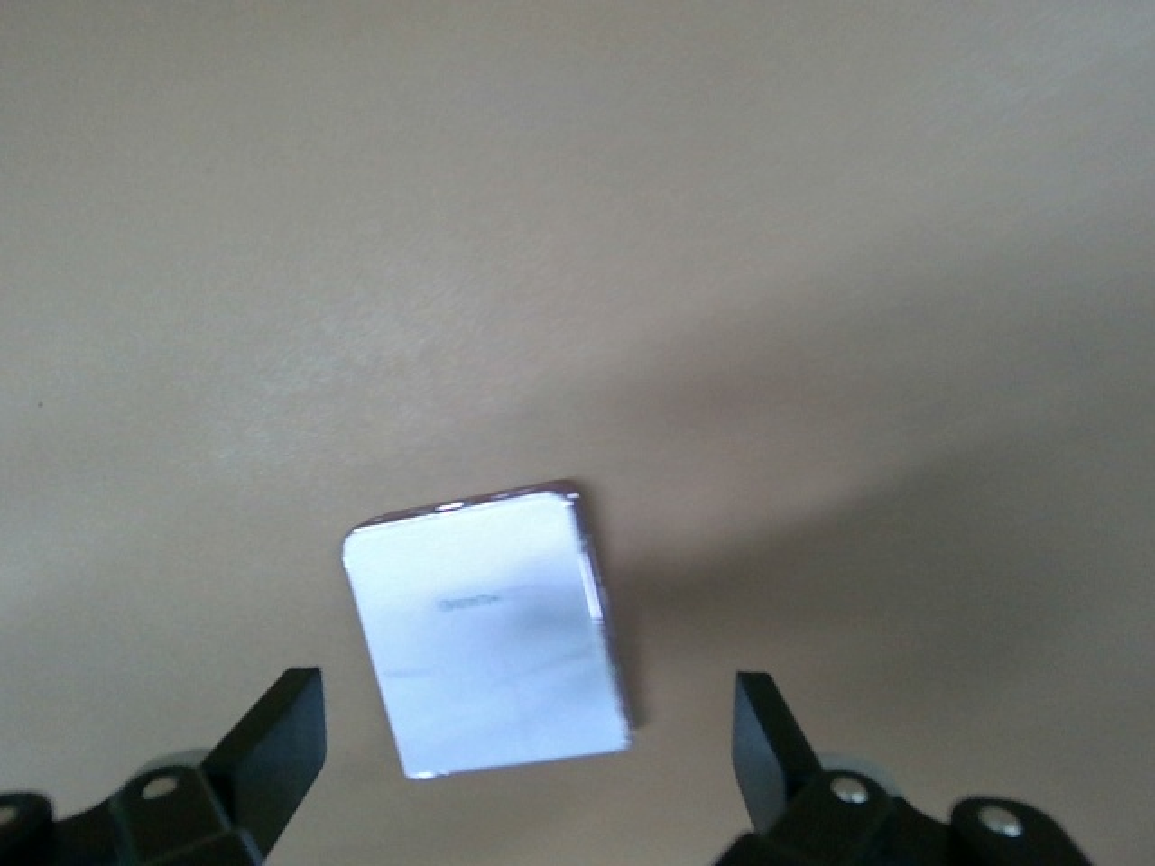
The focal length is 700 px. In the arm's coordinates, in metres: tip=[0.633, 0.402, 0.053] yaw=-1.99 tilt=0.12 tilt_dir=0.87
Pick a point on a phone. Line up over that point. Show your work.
Phone: pixel (489, 632)
Spot straight below the gripper: (561, 622)
Gap right in the picture ≈ -0.022 m
Gap up in the picture ≈ -0.003 m
Picture right, in the arm's axes = (cos(yaw), sin(yaw)) = (cos(-1.99), sin(-1.99)) = (-0.407, -0.913)
Picture up, in the arm's axes = (-sin(yaw), cos(yaw)) = (0.913, -0.407)
Move = gap right × picture right + gap up × picture up = -0.022 × (-0.407, -0.913) + (-0.003) × (0.913, -0.407) = (0.006, 0.021) m
New position = tip + move = (0.633, 0.402) + (0.006, 0.021) = (0.639, 0.423) m
Distance to move = √(0.006² + 0.021²) = 0.022 m
Already lined up (within 0.02 m)? 0.022 ≥ 0.02, so no
